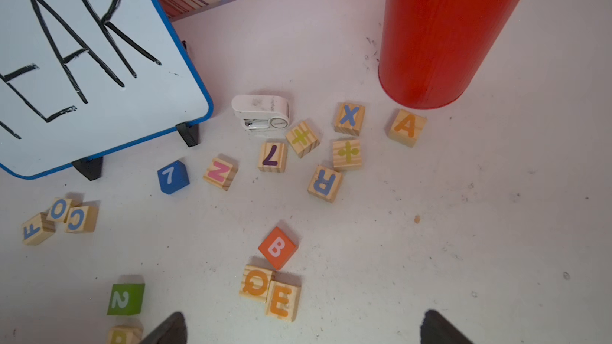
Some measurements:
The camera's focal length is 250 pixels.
Prompt: fingertips to the red cup near (451,2) under 11 cm? (yes/no)
Response: No

Prompt: Describe the move, relative to the hand, that would put the fingertips at the white stapler near (263,111). No need to be exact.
Response: 5 cm to the left, 3 cm up, 23 cm forward

Prompt: The division-sign block near (37,229) sits on which side of the fingers, left or right?
Response: Left

